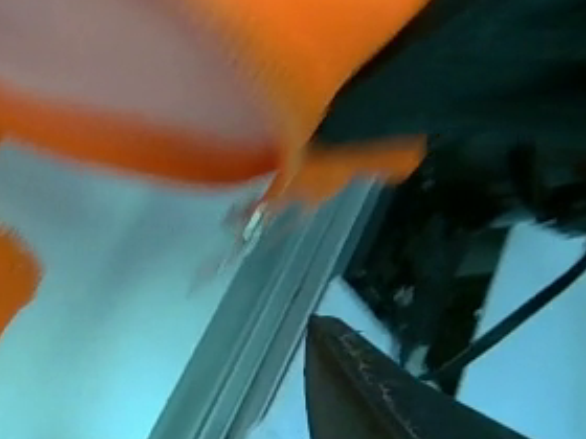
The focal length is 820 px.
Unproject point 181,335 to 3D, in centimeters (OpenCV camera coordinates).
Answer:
(-5.0, 5.2, 36.1)

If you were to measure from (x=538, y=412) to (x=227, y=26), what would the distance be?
47.2cm

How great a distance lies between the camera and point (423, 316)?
1.566 feet

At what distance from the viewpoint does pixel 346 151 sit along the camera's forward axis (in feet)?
0.604

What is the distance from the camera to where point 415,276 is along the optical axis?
0.477m

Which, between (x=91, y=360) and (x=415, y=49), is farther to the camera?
(x=91, y=360)

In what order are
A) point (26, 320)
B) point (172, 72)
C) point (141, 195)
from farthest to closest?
point (141, 195)
point (26, 320)
point (172, 72)

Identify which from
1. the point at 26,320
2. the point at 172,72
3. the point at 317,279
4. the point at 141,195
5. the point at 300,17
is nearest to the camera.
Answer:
the point at 300,17

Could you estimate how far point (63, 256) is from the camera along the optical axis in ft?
1.062

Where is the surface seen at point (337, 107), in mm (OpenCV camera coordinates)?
(9, -23, 172)

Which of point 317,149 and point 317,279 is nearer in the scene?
point 317,149

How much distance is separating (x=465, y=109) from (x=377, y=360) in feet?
0.288

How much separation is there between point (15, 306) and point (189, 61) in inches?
6.34

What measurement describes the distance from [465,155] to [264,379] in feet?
0.557

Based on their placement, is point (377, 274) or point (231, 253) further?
point (377, 274)

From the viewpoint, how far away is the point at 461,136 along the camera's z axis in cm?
19.3

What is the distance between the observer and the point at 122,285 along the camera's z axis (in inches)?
13.48

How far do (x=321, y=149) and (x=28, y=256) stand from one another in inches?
6.25

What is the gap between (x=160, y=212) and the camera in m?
0.363

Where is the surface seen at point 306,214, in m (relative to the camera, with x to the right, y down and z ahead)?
(0.006, -0.003, 0.430)

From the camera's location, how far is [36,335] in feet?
1.016

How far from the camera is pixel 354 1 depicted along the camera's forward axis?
0.163 m

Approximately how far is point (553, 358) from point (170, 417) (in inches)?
12.84
